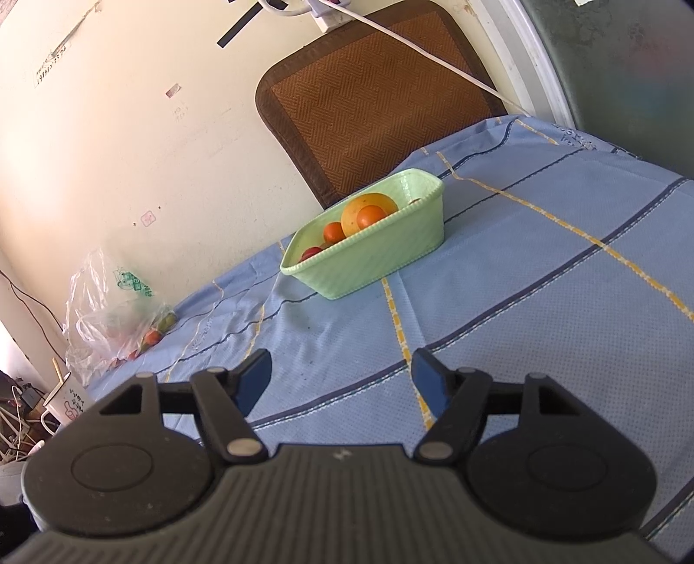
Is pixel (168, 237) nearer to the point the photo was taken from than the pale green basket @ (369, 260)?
No.
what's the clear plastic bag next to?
It's next to some small red and green produce on the blue cloth.
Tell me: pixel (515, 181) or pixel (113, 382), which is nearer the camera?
Pixel (515, 181).
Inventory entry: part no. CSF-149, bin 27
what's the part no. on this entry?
CSF-149
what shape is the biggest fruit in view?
It's round.
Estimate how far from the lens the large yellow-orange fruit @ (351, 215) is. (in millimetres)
Approximately 325 millimeters.
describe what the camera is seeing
A blue striped cloth with a pale green basket of fruit on it, a clear plastic bag and a white mug off to the left, a brown chair back behind, and the black gripper in the foreground.
